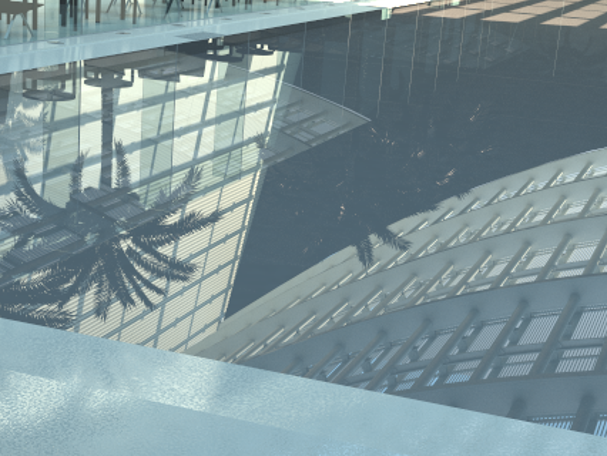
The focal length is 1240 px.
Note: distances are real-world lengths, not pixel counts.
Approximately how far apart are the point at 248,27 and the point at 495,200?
1093 centimetres

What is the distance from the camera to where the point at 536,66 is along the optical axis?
15853 millimetres

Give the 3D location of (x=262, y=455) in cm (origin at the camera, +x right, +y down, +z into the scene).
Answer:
(-12, 69, 371)

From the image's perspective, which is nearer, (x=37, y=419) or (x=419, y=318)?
(x=37, y=419)

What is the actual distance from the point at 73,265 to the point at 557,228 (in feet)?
9.58

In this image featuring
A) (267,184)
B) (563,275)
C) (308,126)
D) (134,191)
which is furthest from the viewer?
(308,126)

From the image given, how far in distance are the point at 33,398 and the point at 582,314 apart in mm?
2647

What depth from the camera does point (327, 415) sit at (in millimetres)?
4136

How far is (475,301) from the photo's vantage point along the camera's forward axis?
5.64 m

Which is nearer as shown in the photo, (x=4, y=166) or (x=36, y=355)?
(x=36, y=355)

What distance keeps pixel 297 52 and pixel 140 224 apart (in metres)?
9.26

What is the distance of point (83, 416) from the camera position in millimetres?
3886

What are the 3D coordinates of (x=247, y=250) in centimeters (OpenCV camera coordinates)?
(-28, 11, 621)

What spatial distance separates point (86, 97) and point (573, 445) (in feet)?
24.3

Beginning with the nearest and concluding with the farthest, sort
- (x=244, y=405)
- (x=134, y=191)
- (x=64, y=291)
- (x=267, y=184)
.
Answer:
(x=244, y=405) < (x=64, y=291) < (x=134, y=191) < (x=267, y=184)

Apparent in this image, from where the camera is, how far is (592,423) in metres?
4.30

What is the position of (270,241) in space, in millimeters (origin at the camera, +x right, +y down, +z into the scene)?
(-174, 74, 6407)

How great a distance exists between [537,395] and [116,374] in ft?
5.02

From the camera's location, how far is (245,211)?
7.02 m

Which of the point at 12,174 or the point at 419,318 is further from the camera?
the point at 12,174

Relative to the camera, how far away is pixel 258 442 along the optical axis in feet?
12.5

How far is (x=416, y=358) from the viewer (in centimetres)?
482

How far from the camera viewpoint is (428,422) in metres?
4.17
